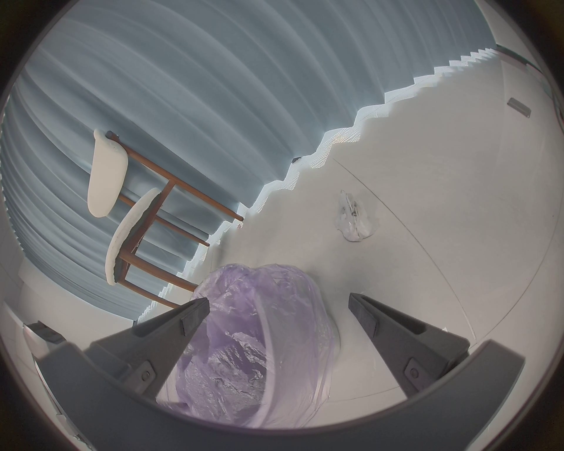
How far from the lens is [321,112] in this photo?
20.51 inches

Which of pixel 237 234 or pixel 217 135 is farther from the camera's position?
pixel 237 234

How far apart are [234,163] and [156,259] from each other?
2.769 feet

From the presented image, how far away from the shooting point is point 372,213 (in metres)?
0.346

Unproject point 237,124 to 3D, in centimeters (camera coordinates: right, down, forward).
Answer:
(-15.7, -36.1, 47.0)

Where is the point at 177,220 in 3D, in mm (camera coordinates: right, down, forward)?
(-590, -29, 769)

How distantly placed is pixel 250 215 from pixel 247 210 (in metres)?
0.060

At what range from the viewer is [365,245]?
1.061 ft

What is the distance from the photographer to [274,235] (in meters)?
0.553

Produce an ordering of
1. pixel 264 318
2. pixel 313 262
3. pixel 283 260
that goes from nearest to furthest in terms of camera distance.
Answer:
1. pixel 264 318
2. pixel 313 262
3. pixel 283 260

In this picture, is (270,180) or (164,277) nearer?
(164,277)

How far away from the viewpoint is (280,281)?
17.5 centimetres

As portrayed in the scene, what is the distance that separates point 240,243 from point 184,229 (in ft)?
1.350

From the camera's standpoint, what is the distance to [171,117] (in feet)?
1.405

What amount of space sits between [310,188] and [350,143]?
0.790 ft

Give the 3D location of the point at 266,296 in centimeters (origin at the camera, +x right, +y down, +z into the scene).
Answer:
(-1.5, 7.3, 14.9)

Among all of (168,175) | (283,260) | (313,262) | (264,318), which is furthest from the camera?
(168,175)

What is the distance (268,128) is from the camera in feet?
1.806

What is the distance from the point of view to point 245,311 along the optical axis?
138 mm

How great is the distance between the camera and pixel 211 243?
91.3cm

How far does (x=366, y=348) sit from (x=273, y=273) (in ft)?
0.814

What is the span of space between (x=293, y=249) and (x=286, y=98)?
523 mm

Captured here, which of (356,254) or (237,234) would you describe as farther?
(237,234)
